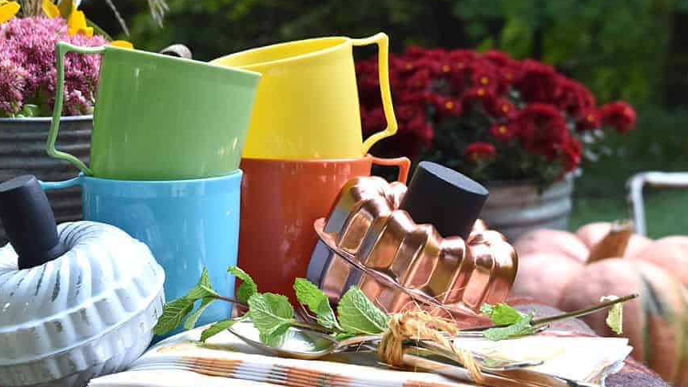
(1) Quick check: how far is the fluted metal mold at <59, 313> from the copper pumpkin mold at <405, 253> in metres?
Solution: 0.193
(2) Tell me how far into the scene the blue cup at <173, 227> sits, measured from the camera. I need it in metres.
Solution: 0.807
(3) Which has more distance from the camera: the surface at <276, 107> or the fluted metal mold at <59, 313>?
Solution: surface at <276, 107>
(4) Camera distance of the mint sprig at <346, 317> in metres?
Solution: 0.768
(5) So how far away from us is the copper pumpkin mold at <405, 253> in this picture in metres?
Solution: 0.794
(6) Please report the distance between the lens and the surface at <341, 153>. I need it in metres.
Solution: 0.889
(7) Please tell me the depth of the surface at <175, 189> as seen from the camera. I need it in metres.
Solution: 0.803
